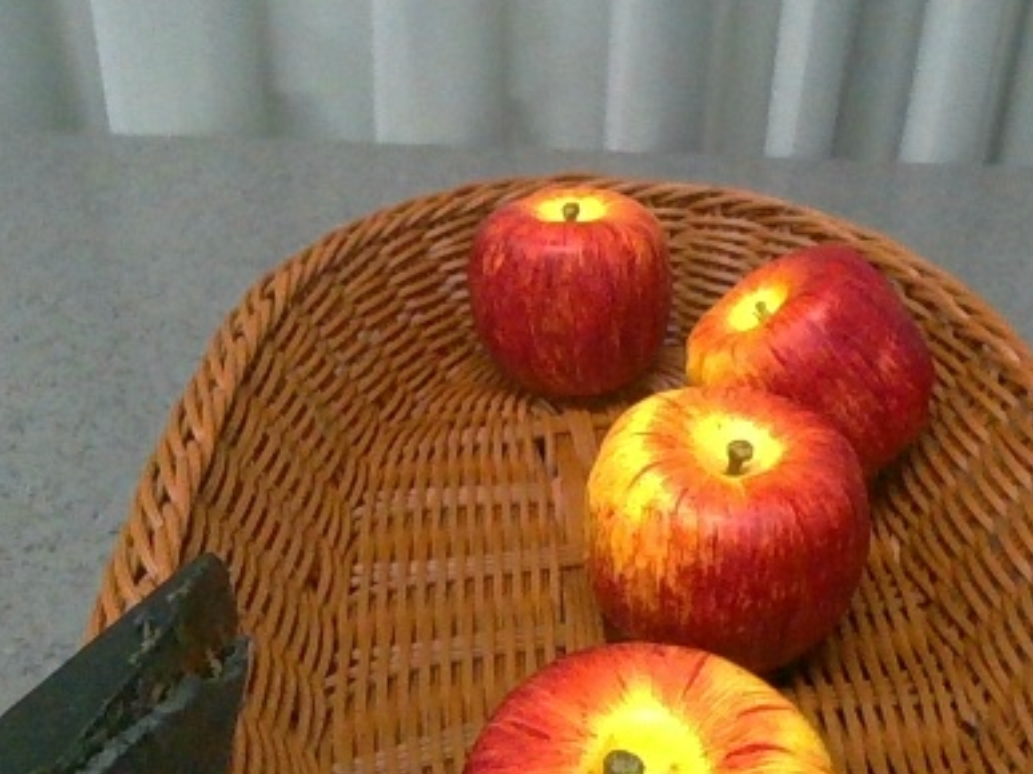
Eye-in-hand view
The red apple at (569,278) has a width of 67 mm.
